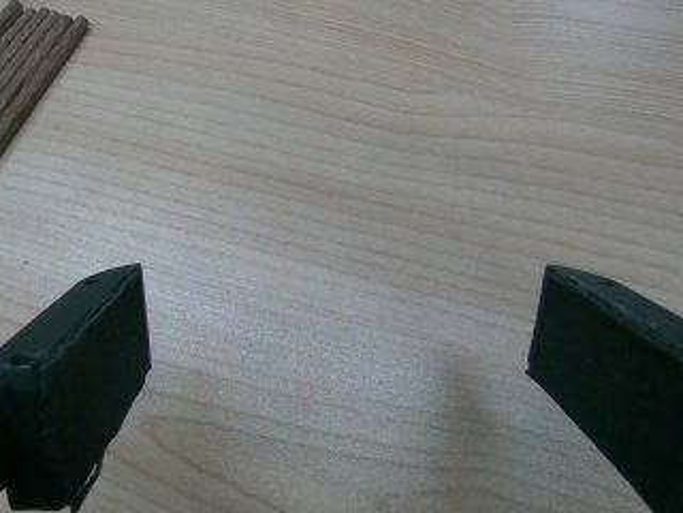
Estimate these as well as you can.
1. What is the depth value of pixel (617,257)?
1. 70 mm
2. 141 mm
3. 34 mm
2.
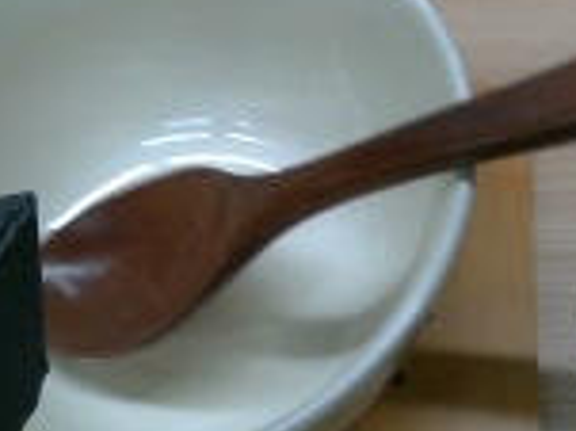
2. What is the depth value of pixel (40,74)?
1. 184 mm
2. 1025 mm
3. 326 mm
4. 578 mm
1.
